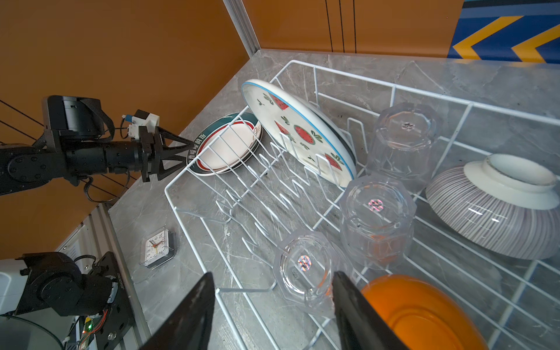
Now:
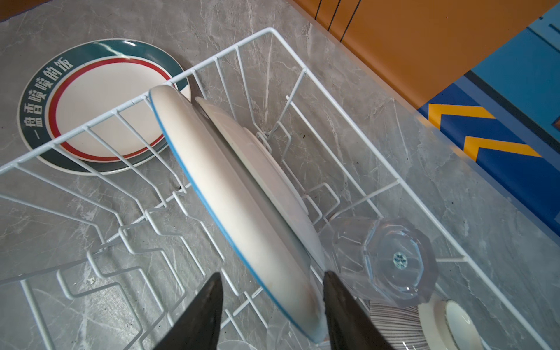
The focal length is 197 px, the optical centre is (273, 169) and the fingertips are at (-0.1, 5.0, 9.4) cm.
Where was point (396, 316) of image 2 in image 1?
[445, 182]
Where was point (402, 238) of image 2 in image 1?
[407, 114]
